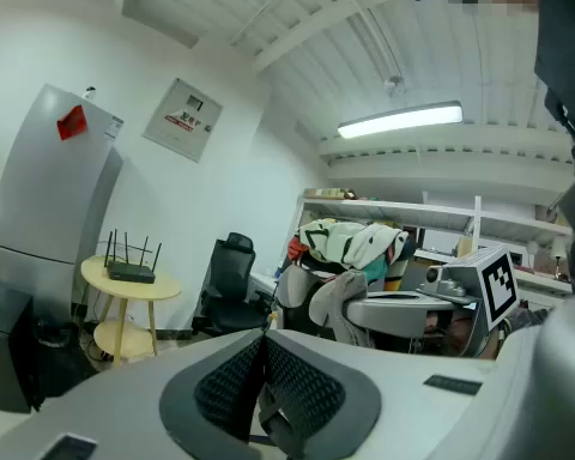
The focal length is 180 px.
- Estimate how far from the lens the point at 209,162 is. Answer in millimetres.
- approx. 1427 millimetres
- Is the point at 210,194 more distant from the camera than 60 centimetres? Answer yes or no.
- yes
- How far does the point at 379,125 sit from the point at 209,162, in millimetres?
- approx. 1627 millimetres
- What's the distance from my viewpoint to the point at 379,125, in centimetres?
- approx. 155.2 centimetres
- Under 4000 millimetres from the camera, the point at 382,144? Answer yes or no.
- yes
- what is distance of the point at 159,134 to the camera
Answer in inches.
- approx. 43.1 inches
